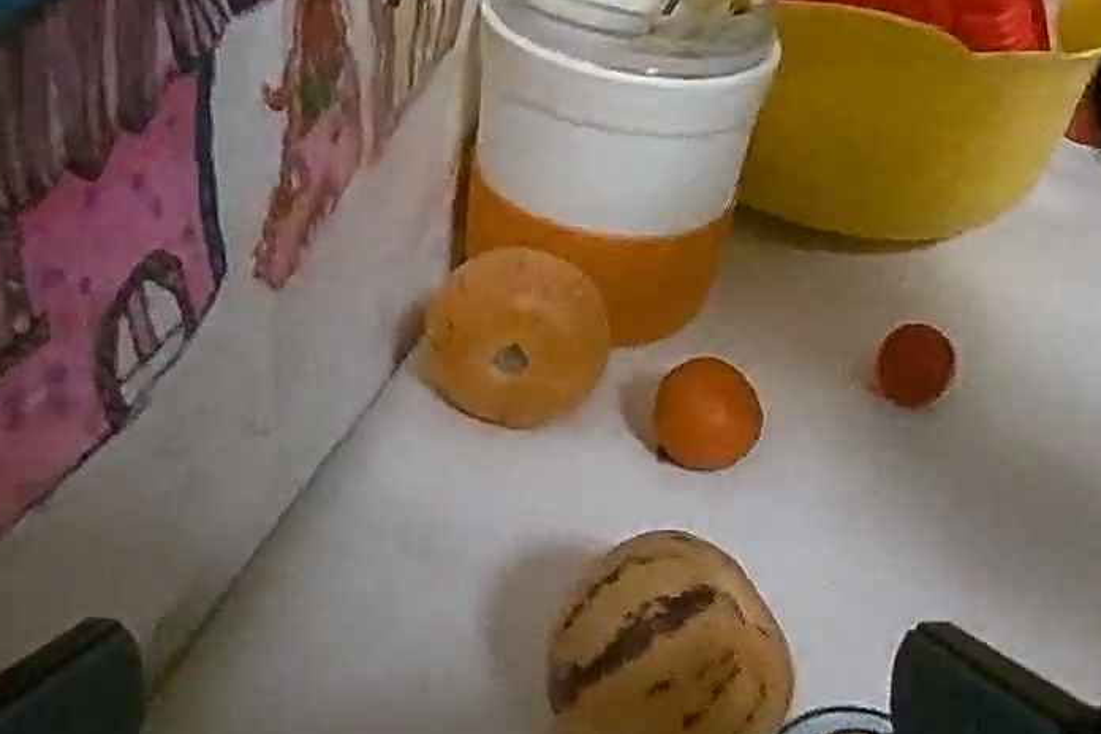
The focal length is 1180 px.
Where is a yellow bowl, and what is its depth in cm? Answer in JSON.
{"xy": [888, 132], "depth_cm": 35.7}
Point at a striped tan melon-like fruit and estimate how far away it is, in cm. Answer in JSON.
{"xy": [668, 660], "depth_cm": 20.2}
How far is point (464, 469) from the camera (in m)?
0.30
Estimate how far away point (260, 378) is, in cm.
21.3
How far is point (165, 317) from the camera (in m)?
0.18
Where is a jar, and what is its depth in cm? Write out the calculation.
Location: (616, 124)
Opposite edges: (479, 94), (740, 171)
Span in the image = √((740 - 479)² + (171 - 94)²) = 272 px
Real span ≈ 7.5 cm
Depth = focal length × real span / span in the image = 1180 × 7.5 / 272 = 32.5 cm
